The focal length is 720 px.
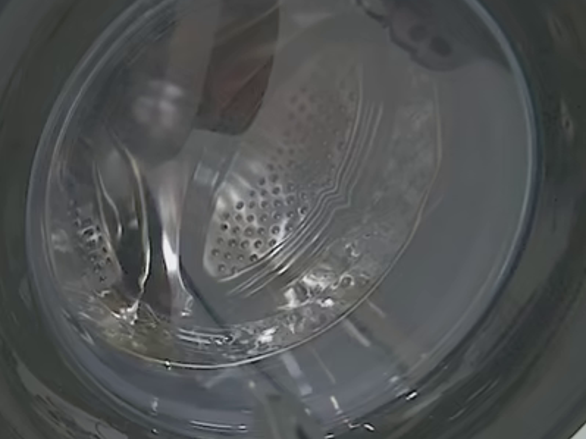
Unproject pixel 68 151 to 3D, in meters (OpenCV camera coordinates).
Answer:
(-0.122, -0.038, 0.381)

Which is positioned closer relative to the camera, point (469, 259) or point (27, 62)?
point (27, 62)

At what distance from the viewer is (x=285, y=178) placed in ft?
1.497

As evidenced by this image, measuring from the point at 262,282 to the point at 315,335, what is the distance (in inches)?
2.15

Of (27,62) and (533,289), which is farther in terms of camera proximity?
(533,289)

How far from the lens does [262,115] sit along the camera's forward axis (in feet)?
1.418

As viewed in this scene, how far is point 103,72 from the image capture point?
1.209ft

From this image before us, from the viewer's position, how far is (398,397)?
475 mm

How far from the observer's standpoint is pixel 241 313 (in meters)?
0.472

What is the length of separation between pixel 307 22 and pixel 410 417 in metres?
0.246

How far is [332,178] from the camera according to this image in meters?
0.467

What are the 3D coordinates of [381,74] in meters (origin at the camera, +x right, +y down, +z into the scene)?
(0.046, -0.080, 0.438)

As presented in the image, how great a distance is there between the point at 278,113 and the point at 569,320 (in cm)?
21.3

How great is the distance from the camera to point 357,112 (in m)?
0.449

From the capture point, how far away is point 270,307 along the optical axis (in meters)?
0.480

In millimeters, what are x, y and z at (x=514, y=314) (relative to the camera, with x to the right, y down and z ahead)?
(131, 61, 474)

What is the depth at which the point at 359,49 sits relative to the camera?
0.425 meters

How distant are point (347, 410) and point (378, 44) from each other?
223mm

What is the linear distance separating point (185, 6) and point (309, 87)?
3.69 inches

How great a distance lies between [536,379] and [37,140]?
13.12 inches
